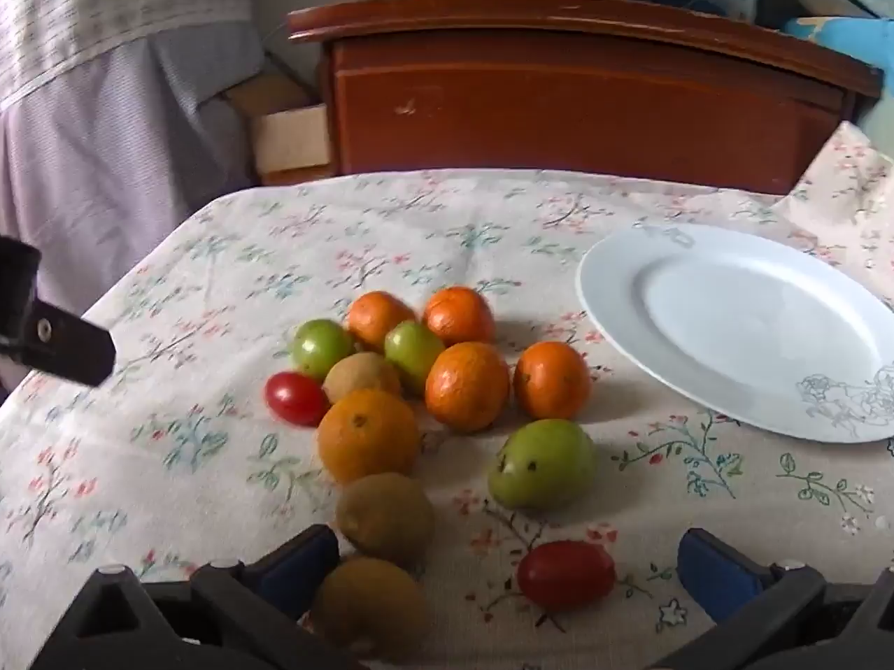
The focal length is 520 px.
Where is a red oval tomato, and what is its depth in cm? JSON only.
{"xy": [564, 573], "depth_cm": 13.5}
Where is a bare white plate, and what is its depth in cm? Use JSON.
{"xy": [754, 331], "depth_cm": 25.0}
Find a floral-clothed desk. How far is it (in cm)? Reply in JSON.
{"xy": [166, 444], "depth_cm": 18.3}
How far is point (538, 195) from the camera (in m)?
0.37
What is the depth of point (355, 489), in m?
0.15
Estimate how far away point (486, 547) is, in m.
0.16
